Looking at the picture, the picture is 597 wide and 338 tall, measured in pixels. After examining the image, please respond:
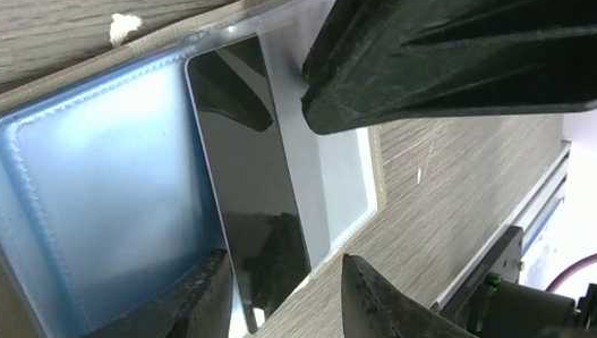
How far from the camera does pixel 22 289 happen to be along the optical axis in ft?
0.333

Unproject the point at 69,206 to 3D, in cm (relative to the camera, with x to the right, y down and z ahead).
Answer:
(-5.1, 0.8, 10.7)

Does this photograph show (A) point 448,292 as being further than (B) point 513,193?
No

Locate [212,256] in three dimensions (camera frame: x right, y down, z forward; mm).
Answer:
(-24, 25, 135)

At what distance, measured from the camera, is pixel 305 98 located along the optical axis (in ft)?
0.488

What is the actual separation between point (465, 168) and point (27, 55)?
0.271 metres

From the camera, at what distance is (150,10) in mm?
126

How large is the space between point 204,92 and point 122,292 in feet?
0.183

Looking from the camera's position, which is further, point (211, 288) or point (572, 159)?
point (572, 159)

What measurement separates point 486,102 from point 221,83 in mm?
73

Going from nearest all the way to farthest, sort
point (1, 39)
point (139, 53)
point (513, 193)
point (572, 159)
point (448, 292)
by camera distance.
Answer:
point (1, 39) → point (139, 53) → point (448, 292) → point (513, 193) → point (572, 159)

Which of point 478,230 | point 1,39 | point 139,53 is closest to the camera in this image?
point 1,39

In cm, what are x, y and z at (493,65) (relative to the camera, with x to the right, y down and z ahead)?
(5.2, -2.7, 13.3)

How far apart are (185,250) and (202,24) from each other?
6.2 cm

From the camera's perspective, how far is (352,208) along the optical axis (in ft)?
0.651

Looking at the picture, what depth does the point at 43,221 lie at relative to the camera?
0.103 m

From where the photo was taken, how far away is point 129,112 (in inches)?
4.60

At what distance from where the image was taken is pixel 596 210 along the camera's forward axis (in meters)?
0.587

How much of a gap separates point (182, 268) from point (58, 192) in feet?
0.140

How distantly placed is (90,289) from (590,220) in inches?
24.80

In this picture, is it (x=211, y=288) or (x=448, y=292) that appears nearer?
(x=211, y=288)

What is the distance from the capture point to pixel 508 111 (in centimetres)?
13.4

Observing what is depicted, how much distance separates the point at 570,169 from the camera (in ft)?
1.935
